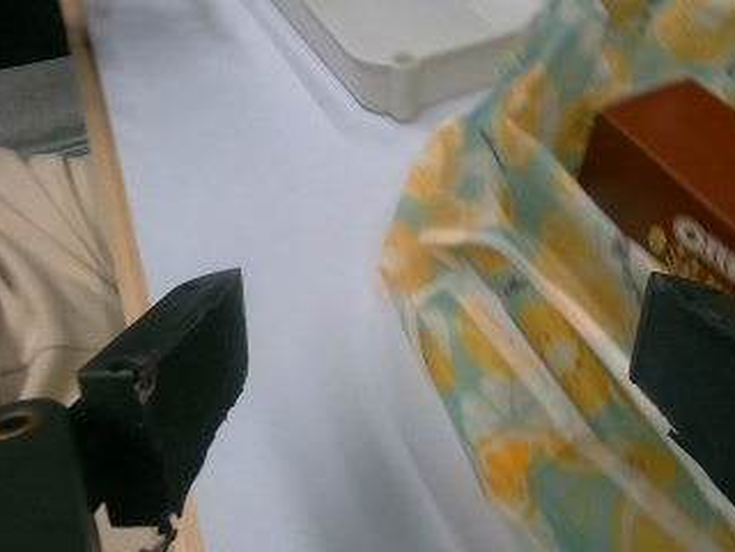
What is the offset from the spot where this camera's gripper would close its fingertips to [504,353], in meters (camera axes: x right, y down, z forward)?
(0.038, 0.023, 0.075)

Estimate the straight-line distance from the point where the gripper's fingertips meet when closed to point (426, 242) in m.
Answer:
0.11

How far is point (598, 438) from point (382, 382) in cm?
8.0

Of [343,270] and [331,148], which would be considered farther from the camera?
[331,148]

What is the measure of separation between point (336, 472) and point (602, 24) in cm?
21.2

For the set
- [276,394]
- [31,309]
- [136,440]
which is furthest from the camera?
[31,309]

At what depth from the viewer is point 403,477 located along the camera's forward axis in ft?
0.58

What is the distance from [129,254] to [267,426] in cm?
12.1

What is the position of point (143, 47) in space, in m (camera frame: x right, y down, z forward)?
(-0.165, -0.169, 0.374)

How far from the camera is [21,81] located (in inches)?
59.39

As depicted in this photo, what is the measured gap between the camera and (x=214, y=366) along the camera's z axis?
0.266ft

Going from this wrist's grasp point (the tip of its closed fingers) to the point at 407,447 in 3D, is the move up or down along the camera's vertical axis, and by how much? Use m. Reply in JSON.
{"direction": "down", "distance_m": 0.056}

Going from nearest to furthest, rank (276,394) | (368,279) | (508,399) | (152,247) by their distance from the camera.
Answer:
(508,399), (276,394), (368,279), (152,247)

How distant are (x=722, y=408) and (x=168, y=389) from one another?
78mm

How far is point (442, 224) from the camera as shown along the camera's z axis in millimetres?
219

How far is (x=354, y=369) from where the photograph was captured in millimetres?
203

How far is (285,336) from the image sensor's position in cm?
21.4

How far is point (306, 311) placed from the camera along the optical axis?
0.728 ft

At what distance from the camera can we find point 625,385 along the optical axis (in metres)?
0.17

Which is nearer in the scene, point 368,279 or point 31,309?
point 368,279

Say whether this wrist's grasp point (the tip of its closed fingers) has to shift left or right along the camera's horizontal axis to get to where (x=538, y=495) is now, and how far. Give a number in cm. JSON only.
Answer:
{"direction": "right", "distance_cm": 4.0}

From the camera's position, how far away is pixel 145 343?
0.227 ft

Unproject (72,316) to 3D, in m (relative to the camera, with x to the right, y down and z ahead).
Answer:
(-0.169, 0.023, 0.292)

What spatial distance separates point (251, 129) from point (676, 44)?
23.9 centimetres

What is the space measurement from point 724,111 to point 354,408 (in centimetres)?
19.5

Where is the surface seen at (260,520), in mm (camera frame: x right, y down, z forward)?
(-36, 83, 170)
